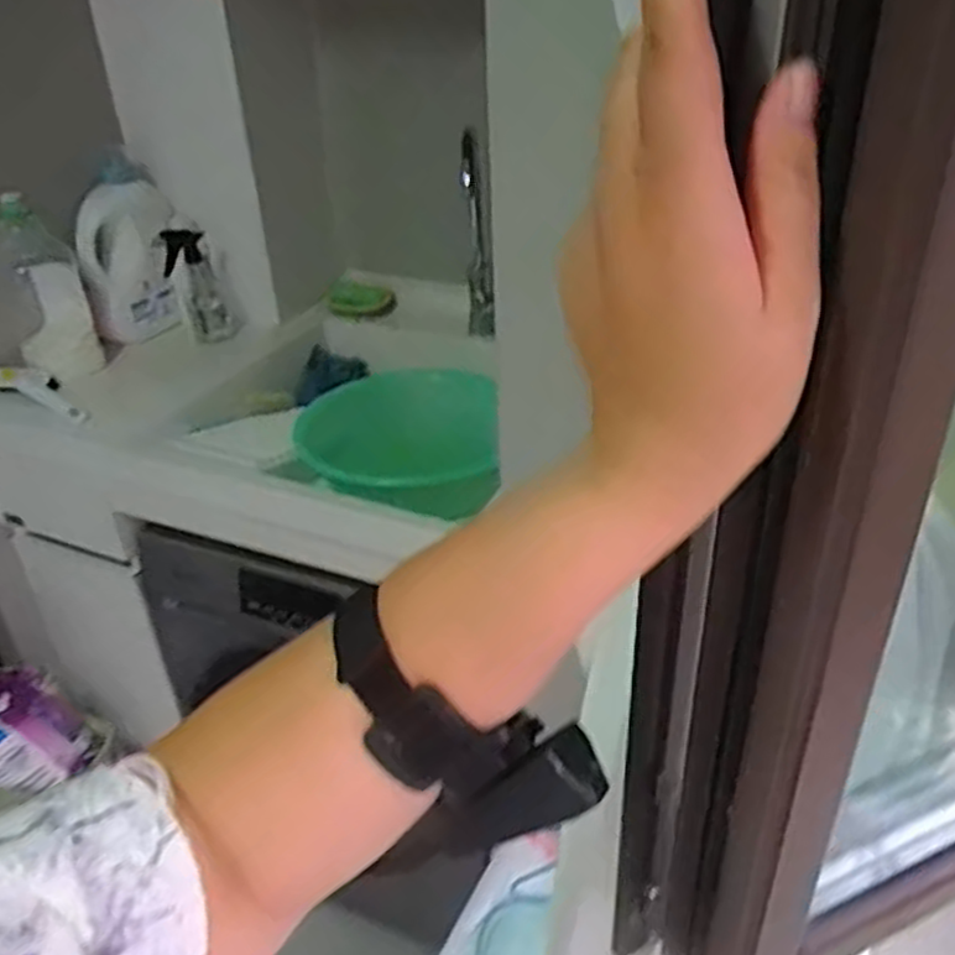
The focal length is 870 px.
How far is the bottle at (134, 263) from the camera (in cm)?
132.1
